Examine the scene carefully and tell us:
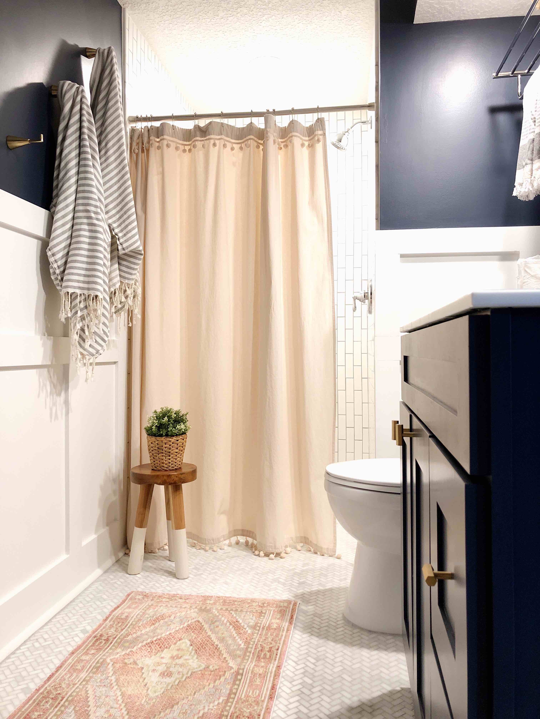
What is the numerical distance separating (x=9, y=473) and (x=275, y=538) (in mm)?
1093

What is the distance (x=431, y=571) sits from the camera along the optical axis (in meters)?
0.63

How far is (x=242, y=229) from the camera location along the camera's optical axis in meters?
2.30

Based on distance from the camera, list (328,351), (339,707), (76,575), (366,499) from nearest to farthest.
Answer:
(339,707) < (366,499) < (76,575) < (328,351)

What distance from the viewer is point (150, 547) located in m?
2.25

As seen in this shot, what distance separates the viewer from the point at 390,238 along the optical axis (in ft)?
6.79

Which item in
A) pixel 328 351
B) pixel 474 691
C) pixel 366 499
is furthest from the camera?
pixel 328 351

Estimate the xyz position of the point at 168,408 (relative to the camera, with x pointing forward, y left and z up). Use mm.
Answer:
(2066, 392, -191)

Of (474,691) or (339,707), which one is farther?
(339,707)

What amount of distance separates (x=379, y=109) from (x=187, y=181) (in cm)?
84

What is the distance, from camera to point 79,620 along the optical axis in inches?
65.9

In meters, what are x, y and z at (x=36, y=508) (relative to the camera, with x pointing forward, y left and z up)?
(1.64, 0.72, -0.46)

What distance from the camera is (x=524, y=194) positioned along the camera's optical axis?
1708 millimetres

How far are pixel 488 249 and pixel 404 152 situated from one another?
19.7 inches

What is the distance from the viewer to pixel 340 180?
3.06m

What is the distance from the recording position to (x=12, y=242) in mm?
1526

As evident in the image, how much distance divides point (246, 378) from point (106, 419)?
1.97 ft

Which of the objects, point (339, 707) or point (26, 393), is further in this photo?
point (26, 393)

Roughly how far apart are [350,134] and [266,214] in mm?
977

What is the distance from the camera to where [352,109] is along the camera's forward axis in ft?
7.34

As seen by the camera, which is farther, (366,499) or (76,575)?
(76,575)

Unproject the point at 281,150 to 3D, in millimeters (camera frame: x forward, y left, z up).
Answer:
(2279, -50, 890)

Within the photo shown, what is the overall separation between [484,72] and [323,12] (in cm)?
77
